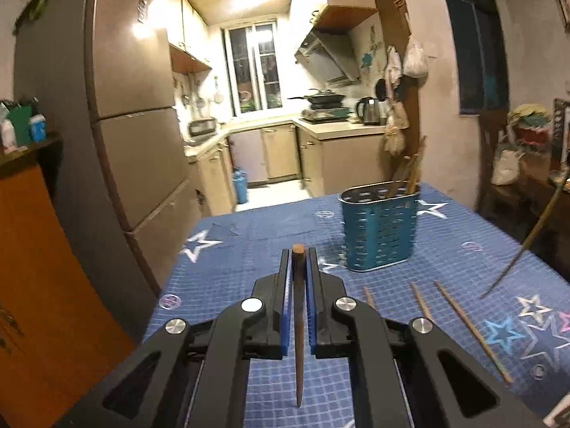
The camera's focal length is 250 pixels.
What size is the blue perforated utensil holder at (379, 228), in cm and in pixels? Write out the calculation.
True span ≈ 16.0 cm
Edge pixels: (377, 183), (387, 267)
Apparent span = √((387 - 377)² + (267 - 183)²) = 85 px
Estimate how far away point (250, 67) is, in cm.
306.0
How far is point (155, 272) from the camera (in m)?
0.698
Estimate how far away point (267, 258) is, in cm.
51.0
